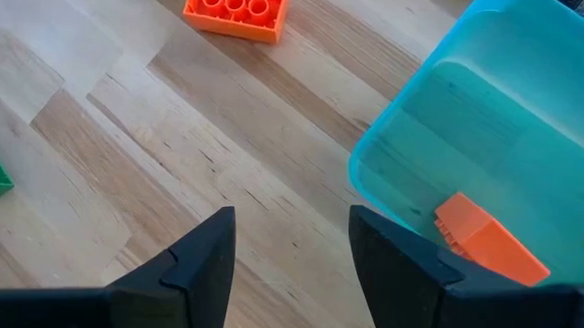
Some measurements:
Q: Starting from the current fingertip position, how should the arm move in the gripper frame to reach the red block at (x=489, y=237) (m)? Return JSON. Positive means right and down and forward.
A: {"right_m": 0.094, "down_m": 0.030, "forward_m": 0.035}
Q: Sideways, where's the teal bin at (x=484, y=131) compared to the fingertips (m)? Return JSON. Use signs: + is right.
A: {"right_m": 0.133}
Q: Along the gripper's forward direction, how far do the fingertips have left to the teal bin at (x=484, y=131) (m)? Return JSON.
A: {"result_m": 0.113}
